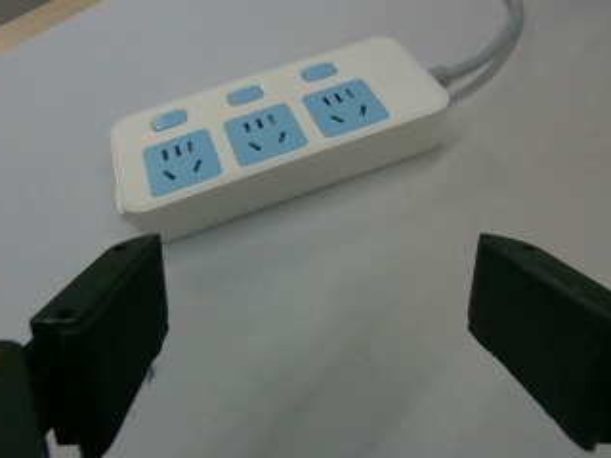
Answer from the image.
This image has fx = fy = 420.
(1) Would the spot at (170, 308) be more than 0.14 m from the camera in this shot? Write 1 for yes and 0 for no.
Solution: 1
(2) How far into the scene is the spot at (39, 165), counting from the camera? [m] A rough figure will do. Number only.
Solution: 0.24
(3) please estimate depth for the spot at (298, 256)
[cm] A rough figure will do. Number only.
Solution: 20
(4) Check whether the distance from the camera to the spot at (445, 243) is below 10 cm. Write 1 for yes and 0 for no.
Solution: 0
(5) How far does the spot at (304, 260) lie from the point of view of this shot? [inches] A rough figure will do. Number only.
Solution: 8
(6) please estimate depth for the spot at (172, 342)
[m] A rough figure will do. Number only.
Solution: 0.18
